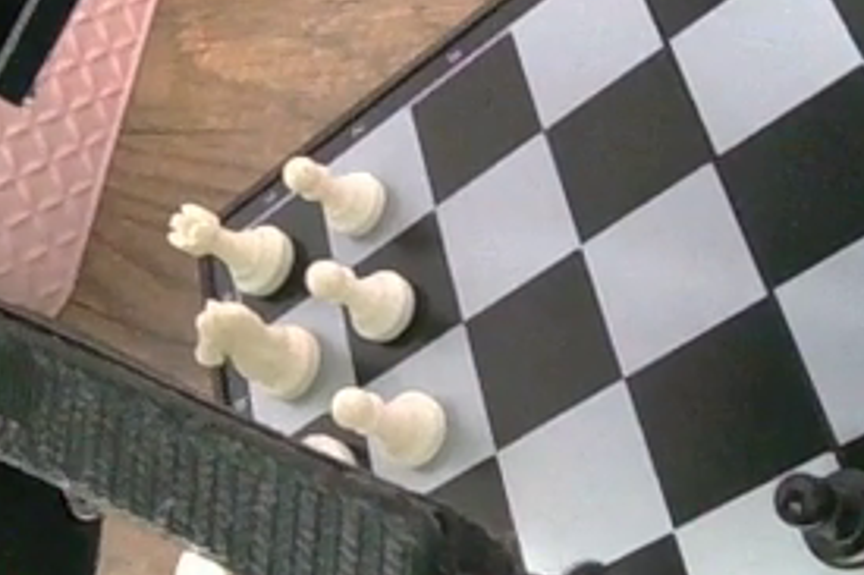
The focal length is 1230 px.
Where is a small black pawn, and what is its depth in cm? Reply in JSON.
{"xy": [846, 513], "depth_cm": 18.6}
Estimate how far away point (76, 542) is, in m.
0.14
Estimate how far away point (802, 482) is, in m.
0.18
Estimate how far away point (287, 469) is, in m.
0.09
